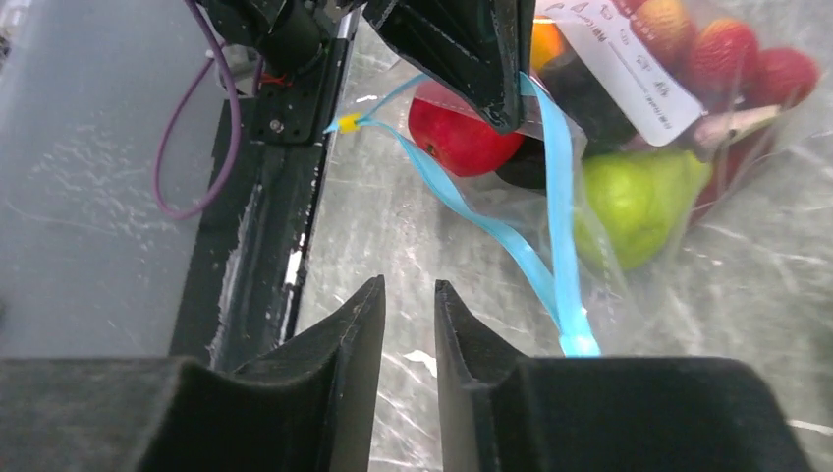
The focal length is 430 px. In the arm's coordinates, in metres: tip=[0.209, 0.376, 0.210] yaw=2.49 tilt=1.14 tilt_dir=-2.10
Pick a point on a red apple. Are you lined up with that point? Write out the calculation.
Red apple: at (461, 142)
Going straight down, the gripper lands at: (482, 319)
Offset right in the picture ≈ 0.004 m
Offset up in the picture ≈ 0.099 m
Picture right, in the arm's axes = (cos(yaw), sin(yaw)) = (cos(2.49), sin(2.49)) = (-0.795, 0.606)
Picture up, in the arm's axes = (-sin(yaw), cos(yaw)) = (-0.606, -0.795)
Move = offset right * picture right + offset up * picture up = 0.004 * (-0.795, 0.606) + 0.099 * (-0.606, -0.795) = (-0.063, -0.076) m
Target = tip + move = (0.209, 0.376) + (-0.063, -0.076) = (0.146, 0.300) m
Length of the move = sqrt((-0.063)^2 + (-0.076)^2) = 0.099 m
Lined up (within 0.02 m)? 0.099 >= 0.02, so no
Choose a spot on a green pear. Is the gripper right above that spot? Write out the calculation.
Green pear: at (643, 186)
Going straight down, the gripper lands at: (482, 319)
Offset right in the picture ≈ 0.102 m
Offset up in the picture ≈ 0.064 m
Picture right, in the arm's axes = (cos(yaw), sin(yaw)) = (cos(2.49), sin(2.49)) = (-0.795, 0.606)
Picture up, in the arm's axes = (-sin(yaw), cos(yaw)) = (-0.606, -0.795)
Move = offset right * picture right + offset up * picture up = 0.102 * (-0.795, 0.606) + 0.064 * (-0.606, -0.795) = (-0.120, 0.011) m
Target = tip + move = (0.209, 0.376) + (-0.120, 0.011) = (0.089, 0.387) m
Length of the move = sqrt((-0.120)^2 + 0.011^2) = 0.121 m
Lined up (within 0.02 m)? 0.121 >= 0.02, so no
